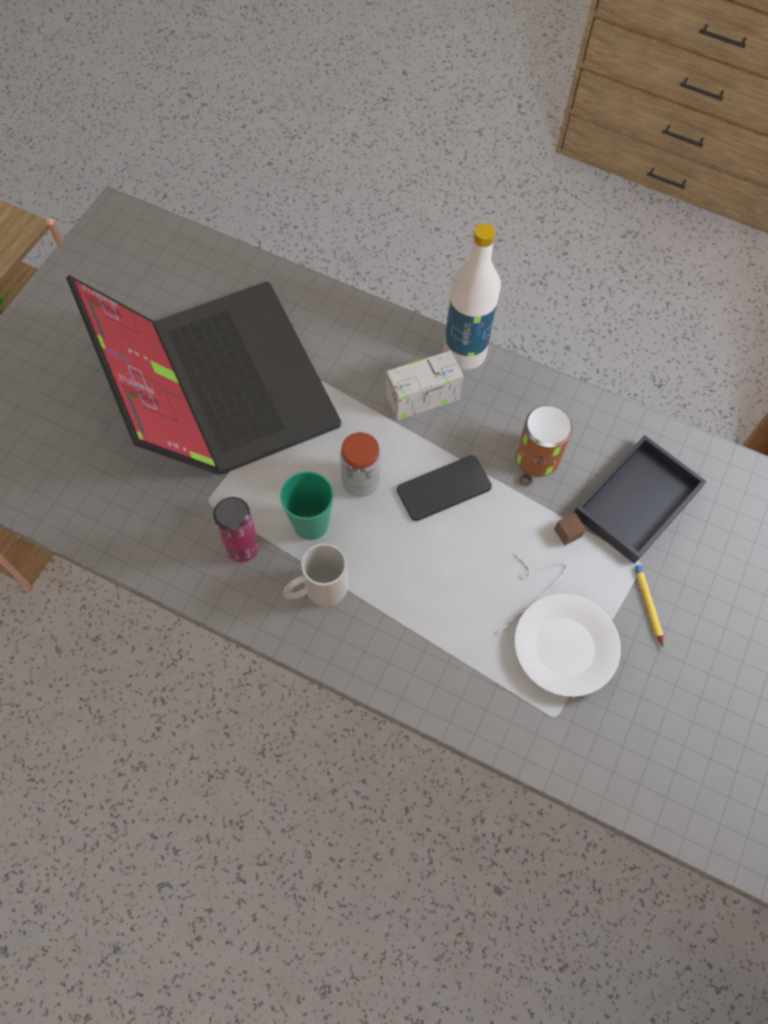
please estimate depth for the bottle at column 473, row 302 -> 1.41 m
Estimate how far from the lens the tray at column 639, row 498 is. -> 1.48 m
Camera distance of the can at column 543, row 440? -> 1.40 m
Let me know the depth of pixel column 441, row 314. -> 2.73 m
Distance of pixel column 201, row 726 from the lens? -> 2.21 m
